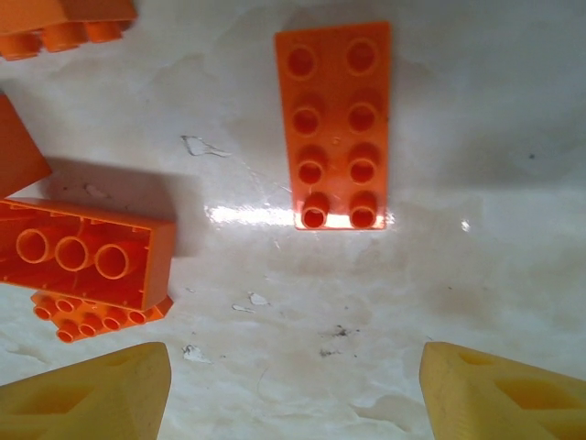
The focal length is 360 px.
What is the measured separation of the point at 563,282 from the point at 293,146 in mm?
114

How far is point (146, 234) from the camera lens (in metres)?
0.135

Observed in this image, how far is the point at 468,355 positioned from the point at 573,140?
0.077 m

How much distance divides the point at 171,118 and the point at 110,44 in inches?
1.15

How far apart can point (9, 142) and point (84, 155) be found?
24mm

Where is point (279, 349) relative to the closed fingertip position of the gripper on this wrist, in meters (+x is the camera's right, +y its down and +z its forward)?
(-0.007, 0.027, 0.084)

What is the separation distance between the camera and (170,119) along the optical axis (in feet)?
0.414

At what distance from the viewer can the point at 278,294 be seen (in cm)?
15.9

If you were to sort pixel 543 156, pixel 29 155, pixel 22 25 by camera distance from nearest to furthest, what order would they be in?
pixel 22 25
pixel 543 156
pixel 29 155

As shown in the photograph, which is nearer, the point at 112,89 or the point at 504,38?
the point at 504,38

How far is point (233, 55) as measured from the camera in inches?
4.41

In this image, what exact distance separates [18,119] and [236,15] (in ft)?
0.308

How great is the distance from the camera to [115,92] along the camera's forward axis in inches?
4.89

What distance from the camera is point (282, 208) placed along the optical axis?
13.7 cm

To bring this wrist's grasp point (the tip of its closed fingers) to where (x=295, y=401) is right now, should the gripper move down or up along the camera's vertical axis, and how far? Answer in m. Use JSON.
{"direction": "down", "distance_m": 0.063}

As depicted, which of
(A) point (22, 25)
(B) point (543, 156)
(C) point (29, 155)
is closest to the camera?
(A) point (22, 25)

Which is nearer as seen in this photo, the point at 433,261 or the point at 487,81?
the point at 487,81

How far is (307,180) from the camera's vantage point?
0.115 metres

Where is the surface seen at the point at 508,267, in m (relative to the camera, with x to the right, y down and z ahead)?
(0.081, 0.016, 0.134)

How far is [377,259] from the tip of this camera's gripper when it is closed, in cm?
6.2

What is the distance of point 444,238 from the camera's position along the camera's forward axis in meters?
0.133

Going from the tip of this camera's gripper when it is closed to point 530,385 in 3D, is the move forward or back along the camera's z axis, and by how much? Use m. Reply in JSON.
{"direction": "back", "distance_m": 0.023}

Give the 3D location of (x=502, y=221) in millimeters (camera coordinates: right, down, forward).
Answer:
(73, -1, 126)

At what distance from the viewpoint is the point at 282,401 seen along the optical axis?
0.652 feet

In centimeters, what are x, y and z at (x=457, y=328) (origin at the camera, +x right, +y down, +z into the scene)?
(7.0, 4.5, 15.3)

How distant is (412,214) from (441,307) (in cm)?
4.6
